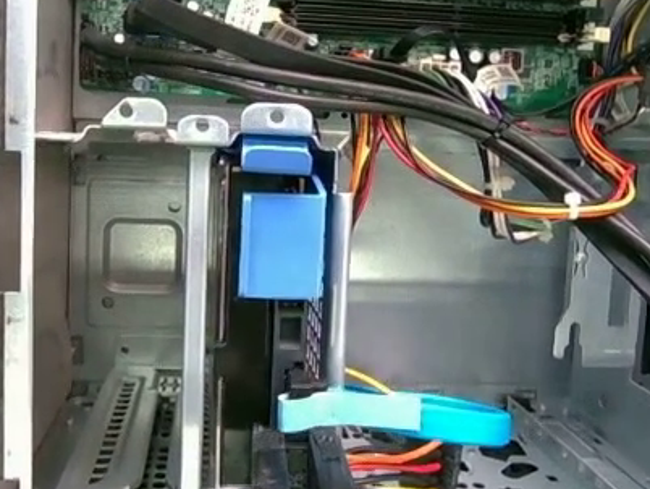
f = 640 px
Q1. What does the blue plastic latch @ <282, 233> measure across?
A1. 2.1 centimetres.

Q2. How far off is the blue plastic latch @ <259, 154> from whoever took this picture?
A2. 15.3 centimetres.

